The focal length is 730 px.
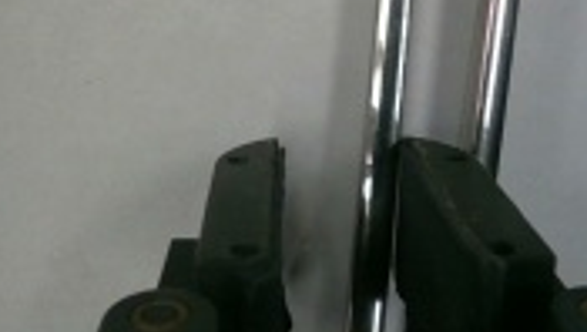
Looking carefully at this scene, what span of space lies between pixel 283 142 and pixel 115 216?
28mm

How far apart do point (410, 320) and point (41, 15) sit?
0.232 feet

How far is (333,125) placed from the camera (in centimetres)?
11.3

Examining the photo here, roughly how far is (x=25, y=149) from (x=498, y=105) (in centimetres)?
7.3

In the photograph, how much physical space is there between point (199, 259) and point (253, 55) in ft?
0.157

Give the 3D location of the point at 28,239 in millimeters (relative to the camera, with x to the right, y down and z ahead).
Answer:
(-41, 11, 112)

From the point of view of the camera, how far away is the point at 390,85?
0.112 m

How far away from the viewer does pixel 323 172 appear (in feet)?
0.370

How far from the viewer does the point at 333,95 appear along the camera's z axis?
11.3 centimetres

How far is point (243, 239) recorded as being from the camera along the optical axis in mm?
74

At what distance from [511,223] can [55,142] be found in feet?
0.230

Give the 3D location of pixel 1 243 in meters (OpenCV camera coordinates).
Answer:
(-0.045, 0.012, 0.112)

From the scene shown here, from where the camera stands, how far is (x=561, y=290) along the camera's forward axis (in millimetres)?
72

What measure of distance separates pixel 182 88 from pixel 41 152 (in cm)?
2.4

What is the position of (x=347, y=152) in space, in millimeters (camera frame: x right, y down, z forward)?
(8, -2, 113)

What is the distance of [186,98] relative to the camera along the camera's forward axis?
0.112m

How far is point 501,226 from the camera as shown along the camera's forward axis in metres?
0.075

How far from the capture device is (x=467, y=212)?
0.078 m
